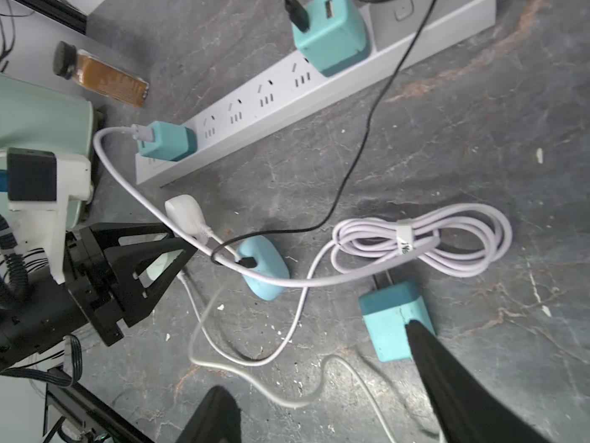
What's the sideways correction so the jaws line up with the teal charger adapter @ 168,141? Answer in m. Around 0.171 m left.
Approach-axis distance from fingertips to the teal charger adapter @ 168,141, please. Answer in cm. About 25.8 cm, forward only.
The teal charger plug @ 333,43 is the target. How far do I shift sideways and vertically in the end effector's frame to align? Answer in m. The gripper should go 0.011 m right and 0.102 m up.
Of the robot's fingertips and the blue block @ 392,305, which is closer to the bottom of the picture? The robot's fingertips are closer to the bottom edge than the blue block @ 392,305.
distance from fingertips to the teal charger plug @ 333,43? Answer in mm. 209 mm, roughly.
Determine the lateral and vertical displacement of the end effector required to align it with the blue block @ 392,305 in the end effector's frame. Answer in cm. In the gripper's frame, pointing the fingers straight at the blue block @ 392,305 calls for a shift of 5.3 cm right and 5.6 cm down.
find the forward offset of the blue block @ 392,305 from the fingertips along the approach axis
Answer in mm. 95 mm more.
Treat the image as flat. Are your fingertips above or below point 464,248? The fingertips appear below point 464,248 in the image.
